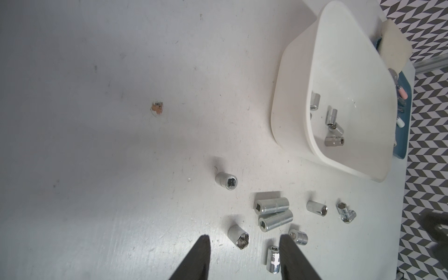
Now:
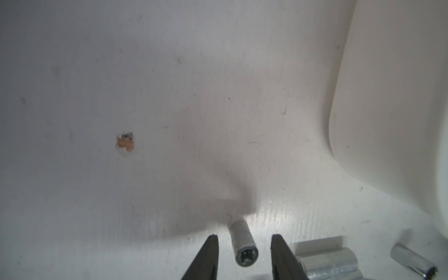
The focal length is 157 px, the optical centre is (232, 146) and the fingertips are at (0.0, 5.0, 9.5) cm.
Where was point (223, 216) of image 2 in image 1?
[212, 167]
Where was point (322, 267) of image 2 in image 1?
[270, 204]
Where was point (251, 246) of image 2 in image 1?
[234, 177]
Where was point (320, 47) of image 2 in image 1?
[265, 79]
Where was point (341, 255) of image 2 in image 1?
[281, 200]
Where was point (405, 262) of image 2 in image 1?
[313, 209]
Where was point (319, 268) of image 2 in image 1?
[269, 205]
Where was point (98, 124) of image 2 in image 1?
[141, 93]
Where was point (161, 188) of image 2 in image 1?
[175, 142]
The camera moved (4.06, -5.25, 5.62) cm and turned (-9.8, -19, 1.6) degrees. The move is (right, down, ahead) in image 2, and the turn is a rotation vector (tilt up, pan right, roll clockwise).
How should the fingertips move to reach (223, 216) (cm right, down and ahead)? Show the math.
Same point in image 1: (212, 167)
Lens distortion: small
With the camera's turn undone = (212, 167) rotated by (9.8, 19, -1.6) degrees = (265, 140)
Parallax in y = 140 - 216 = -76 px
Pixels from centre = 140 - 146 = -6 px
Depth = (focal length × move down - pixels from centre × move ahead) / parallax = (157 × (-5.25) - (-6) × 5.62) / (-76) = (-824.25 - (-33.72)) / (-76) = -790.53 / (-76) = 10.4 cm
Right of the camera ≈ -0.7 cm
Down from the camera ≈ 4.3 cm
Offset = (right, down, depth) - fingertips = (-0.7, 4.3, 10.4) - (0.0, 5.0, 9.5) = (-0.7, -0.7, 0.9) cm
Would the fingertips close on that exact spot? maybe
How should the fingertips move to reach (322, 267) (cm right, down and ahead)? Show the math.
Same point in image 1: (270, 204)
Lens distortion: small
With the camera's turn undone = (270, 204) rotated by (9.8, 19, -1.6) degrees = (330, 179)
Parallax in y = 179 - 267 = -88 px
Pixels from centre = 179 - 146 = 33 px
Depth = (focal length × move down - pixels from centre × move ahead) / parallax = (157 × (-5.25) - 33 × 5.62) / (-88) = (-824.25 - 185.46) / (-88) = -1009.71 / (-88) = 11.5 cm
Right of the camera ≈ 6.5 cm
Down from the camera ≈ 8.3 cm
Offset = (right, down, depth) - fingertips = (6.5, 8.3, 11.5) - (0.0, 5.0, 9.5) = (6.5, 3.3, 2.0) cm
Would the fingertips close on that exact spot? no
